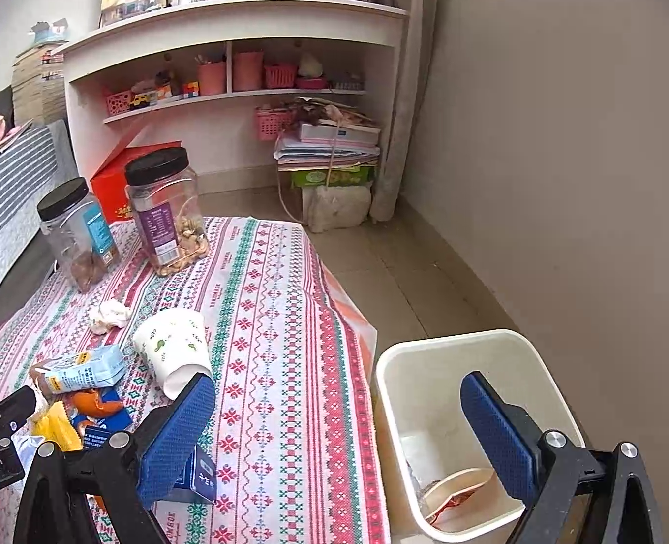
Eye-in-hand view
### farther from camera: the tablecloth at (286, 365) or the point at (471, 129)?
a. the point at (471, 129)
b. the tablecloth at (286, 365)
a. the point at (471, 129)

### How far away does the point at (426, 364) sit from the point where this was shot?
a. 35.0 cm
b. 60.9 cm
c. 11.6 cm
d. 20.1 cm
a. 35.0 cm

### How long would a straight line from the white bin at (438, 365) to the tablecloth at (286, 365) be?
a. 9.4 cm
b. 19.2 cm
b. 19.2 cm

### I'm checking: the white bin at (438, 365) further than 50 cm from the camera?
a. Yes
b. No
b. No

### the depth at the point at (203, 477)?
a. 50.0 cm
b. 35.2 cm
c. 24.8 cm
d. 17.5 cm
d. 17.5 cm

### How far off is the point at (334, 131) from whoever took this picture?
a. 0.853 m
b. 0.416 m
a. 0.853 m

